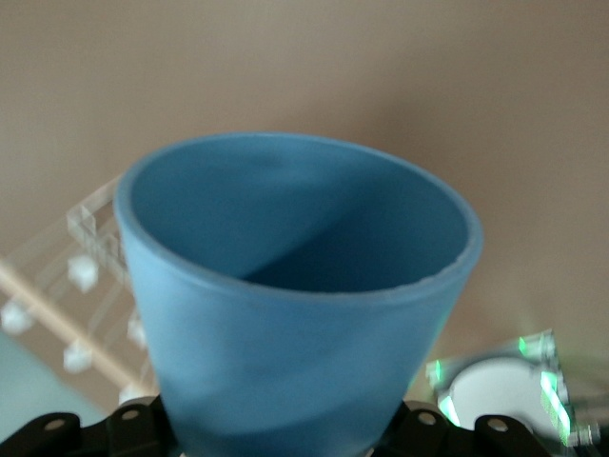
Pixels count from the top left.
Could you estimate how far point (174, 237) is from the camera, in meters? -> ~0.115 meters.
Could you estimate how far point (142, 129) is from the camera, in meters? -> ~0.417 meters.
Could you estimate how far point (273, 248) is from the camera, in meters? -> ~0.158 meters.
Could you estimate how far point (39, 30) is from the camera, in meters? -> ~0.373 meters.
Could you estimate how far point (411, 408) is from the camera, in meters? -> ~0.113 meters.
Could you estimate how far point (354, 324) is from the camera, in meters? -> ~0.071 meters.
